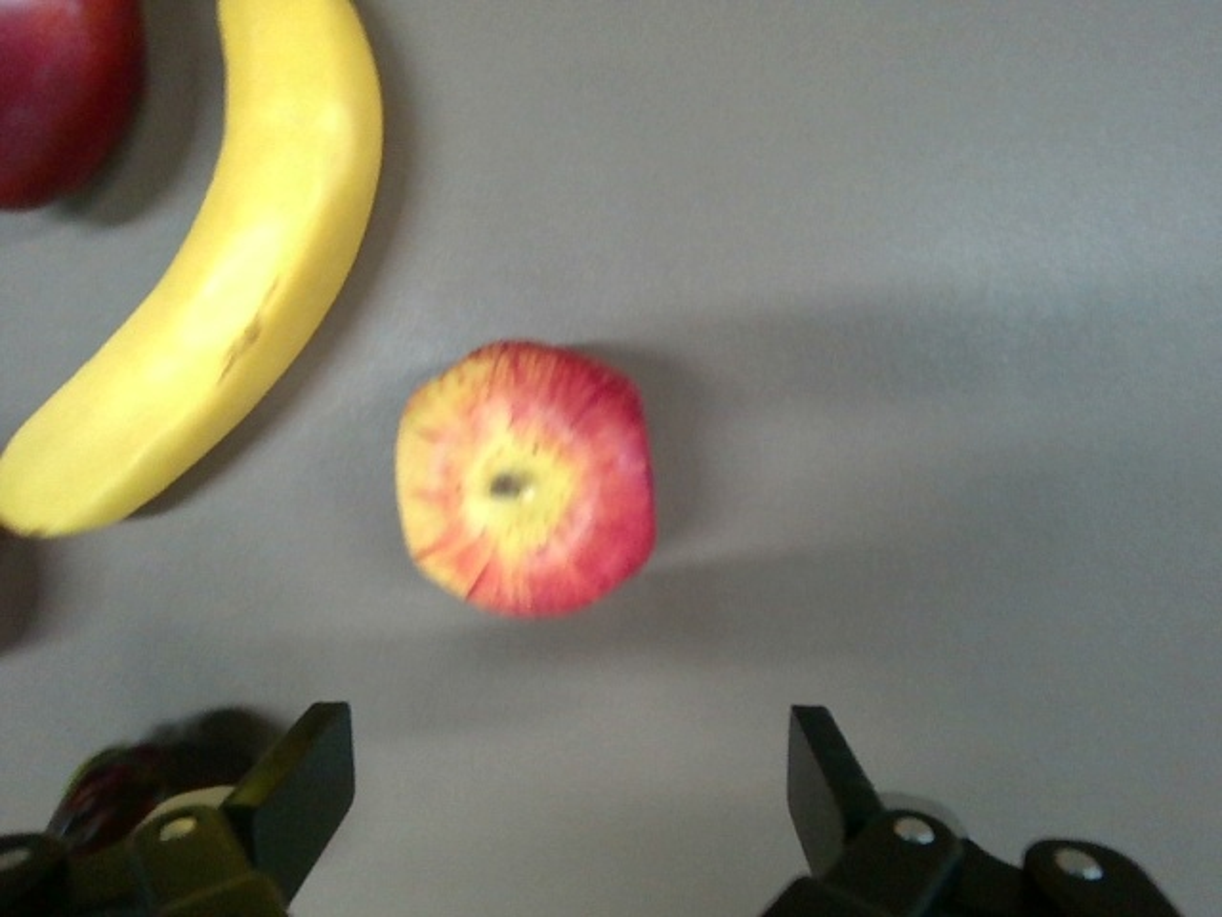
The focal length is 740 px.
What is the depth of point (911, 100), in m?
0.216
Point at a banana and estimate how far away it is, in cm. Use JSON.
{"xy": [252, 281], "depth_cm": 19.0}
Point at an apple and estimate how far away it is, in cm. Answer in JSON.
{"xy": [524, 478], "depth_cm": 16.9}
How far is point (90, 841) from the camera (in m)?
0.203
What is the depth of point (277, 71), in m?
0.186
